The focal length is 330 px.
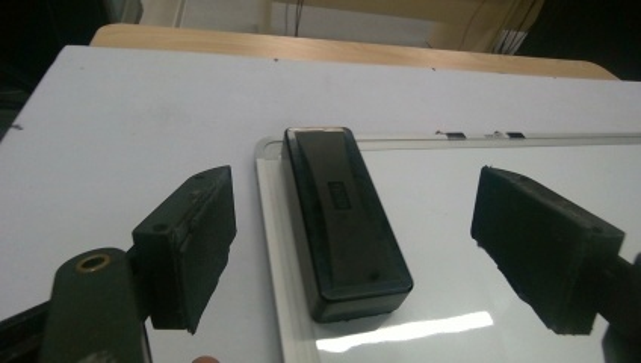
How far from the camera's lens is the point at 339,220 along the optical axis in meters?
0.182

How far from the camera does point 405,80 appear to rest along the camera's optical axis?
1.241 feet

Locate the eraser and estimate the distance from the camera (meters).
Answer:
(342, 220), 0.182 meters

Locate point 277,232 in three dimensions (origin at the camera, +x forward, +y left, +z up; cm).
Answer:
(20.2, 2.7, -3.1)

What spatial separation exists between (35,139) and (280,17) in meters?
1.094

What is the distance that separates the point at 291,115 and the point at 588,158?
0.309 metres

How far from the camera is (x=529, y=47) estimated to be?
122.7 cm

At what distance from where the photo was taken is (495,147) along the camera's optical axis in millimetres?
304

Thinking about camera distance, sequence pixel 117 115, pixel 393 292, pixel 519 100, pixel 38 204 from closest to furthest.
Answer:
pixel 393 292, pixel 38 204, pixel 117 115, pixel 519 100

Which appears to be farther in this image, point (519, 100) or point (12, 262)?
point (519, 100)

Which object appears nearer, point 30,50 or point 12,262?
point 12,262

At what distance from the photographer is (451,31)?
1.290m

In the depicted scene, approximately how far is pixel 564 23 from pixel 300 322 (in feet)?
4.551

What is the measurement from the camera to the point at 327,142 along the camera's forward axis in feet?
0.731

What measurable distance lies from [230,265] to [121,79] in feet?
0.699

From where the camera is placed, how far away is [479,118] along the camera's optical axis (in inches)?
13.83

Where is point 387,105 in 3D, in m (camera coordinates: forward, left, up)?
(0.338, -0.069, 0.079)

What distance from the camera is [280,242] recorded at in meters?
0.198
